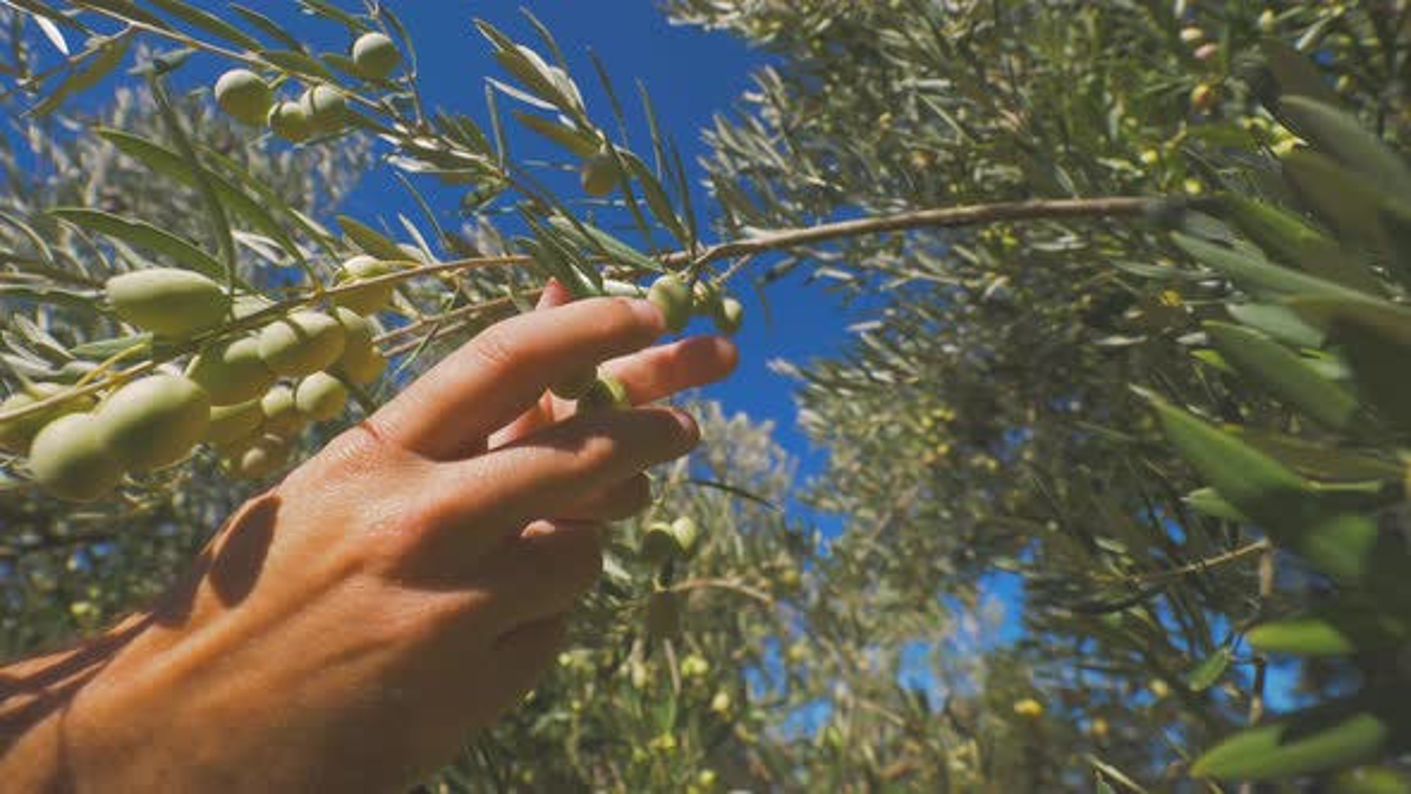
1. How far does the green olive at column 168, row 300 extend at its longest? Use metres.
0.026
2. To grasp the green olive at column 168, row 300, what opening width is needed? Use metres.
0.015
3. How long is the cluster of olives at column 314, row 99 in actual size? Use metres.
0.055
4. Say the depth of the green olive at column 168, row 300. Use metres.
0.212
